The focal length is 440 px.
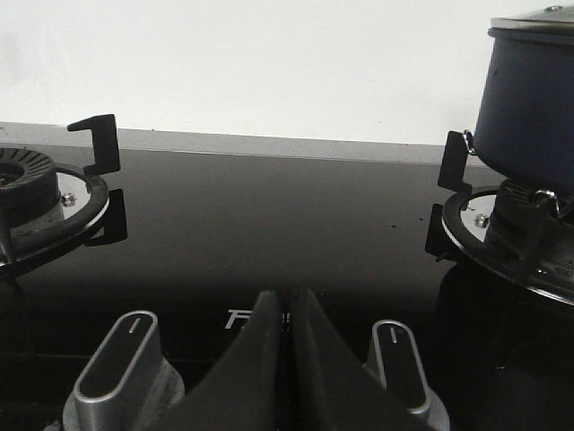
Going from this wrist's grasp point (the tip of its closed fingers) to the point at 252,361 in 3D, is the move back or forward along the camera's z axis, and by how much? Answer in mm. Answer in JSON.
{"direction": "back", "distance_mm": 37}

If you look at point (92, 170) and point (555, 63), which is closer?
point (555, 63)

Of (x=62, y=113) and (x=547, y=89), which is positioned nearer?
(x=547, y=89)

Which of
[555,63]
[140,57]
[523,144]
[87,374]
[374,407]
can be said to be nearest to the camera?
[374,407]

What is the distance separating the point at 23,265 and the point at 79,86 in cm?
32.9

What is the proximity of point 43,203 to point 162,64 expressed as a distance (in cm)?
26.8

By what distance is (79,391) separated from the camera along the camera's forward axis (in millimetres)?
137

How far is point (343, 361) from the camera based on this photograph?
0.08 meters

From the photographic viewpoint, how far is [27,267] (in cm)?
27.9

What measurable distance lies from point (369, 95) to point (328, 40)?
83 millimetres

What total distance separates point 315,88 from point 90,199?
0.995ft

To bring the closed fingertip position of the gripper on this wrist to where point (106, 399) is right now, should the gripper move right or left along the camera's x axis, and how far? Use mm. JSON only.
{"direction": "left", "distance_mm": 55}

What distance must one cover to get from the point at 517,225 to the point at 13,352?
299 millimetres

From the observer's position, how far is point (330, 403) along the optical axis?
0.07m

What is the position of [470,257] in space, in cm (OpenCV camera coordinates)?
(12.3, 4.0, 29.9)

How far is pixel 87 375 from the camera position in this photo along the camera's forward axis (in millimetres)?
144

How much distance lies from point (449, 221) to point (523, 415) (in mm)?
164

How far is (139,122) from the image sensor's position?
0.56 meters

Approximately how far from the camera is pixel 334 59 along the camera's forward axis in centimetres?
52.8

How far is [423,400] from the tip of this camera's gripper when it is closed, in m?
0.05

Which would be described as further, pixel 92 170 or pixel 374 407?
pixel 92 170

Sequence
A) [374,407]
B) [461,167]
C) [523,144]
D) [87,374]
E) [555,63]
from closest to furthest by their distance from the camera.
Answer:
[374,407] → [87,374] → [555,63] → [523,144] → [461,167]

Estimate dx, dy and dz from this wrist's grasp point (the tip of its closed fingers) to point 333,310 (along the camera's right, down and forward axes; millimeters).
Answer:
(27, 31, 136)

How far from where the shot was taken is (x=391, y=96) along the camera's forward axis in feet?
1.79

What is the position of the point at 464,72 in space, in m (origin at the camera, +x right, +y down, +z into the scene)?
(0.211, -0.150, 0.533)

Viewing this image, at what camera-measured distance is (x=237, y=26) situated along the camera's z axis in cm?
51.3

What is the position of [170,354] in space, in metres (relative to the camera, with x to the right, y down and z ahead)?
(-0.056, 0.075, 0.215)
